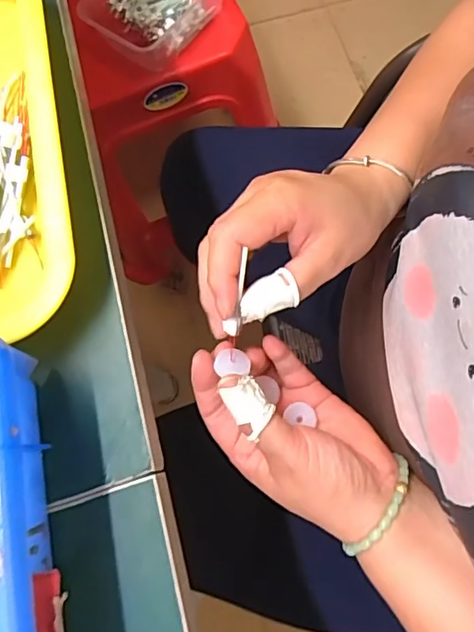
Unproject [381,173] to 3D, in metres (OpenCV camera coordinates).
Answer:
(0.094, -0.093, 0.311)

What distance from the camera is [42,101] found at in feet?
0.95

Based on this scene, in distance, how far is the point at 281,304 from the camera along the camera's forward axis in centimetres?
28.4

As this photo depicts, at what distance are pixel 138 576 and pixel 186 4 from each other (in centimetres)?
60.5

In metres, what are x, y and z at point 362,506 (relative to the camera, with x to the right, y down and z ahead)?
(0.072, 0.103, 0.298)

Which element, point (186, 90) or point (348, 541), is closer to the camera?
point (348, 541)

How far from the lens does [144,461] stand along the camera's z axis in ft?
0.86

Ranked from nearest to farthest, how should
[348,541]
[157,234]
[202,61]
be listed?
[348,541]
[202,61]
[157,234]

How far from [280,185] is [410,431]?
165 mm

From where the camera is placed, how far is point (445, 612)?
29.0 cm

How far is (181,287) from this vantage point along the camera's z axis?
3.387 feet

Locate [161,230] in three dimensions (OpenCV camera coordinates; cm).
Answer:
(-12.2, -15.5, 87.7)

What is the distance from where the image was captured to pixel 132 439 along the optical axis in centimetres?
26.7

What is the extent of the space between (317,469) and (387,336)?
9.2 cm

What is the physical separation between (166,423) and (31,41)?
1.262ft

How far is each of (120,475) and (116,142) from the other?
517 millimetres

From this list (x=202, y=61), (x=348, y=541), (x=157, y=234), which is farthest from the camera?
(x=157, y=234)

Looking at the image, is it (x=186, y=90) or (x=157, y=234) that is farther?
(x=157, y=234)

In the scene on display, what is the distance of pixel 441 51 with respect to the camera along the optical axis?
0.34 m

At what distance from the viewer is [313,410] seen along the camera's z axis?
1.098ft

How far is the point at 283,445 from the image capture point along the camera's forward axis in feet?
0.97

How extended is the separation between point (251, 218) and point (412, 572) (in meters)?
0.21
